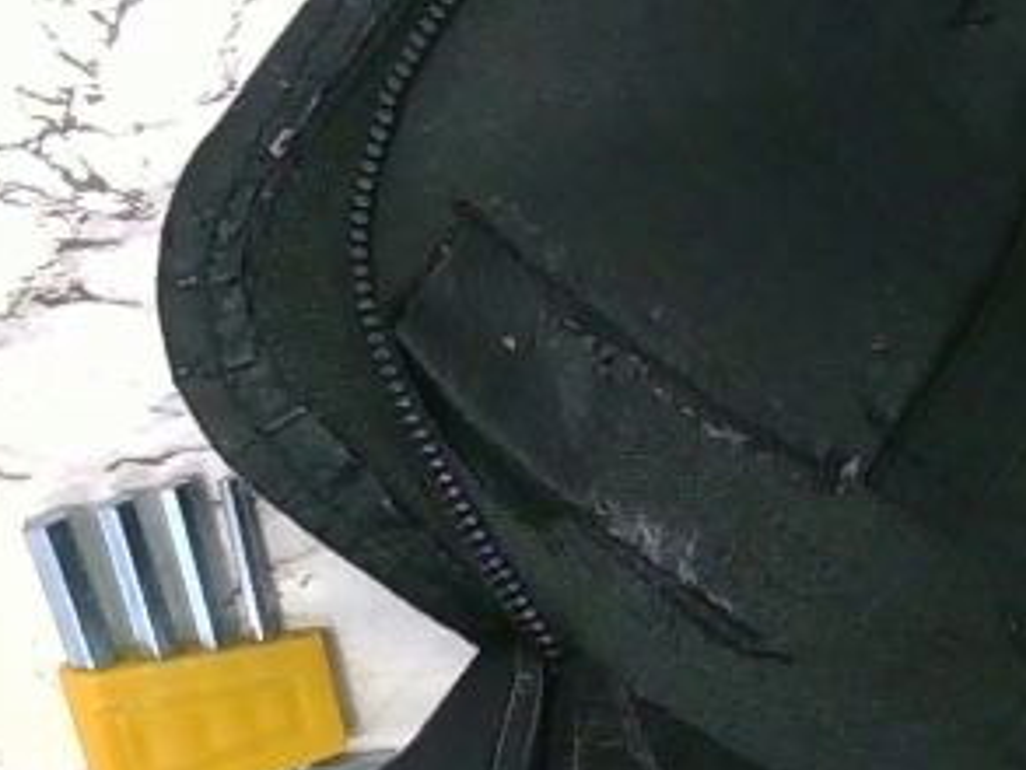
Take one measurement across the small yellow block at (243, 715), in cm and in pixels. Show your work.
True size ≈ 3.3 cm
Opposite edges: (85, 752), (337, 693)
Size in pixels = √((337 - 85)² + (752 - 693)²) = 259 px
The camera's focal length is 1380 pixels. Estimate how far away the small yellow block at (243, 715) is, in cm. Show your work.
Distance = focal length × true size / size in pixels = 1380 × 3.3 / 259 = 17.6 cm
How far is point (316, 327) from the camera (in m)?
0.162
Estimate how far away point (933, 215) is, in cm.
17.0
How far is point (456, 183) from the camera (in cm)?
16.2
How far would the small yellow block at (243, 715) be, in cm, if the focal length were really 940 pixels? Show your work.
Distance = focal length × true size / size in pixels = 940 × 3.3 / 259 = 12.0 cm
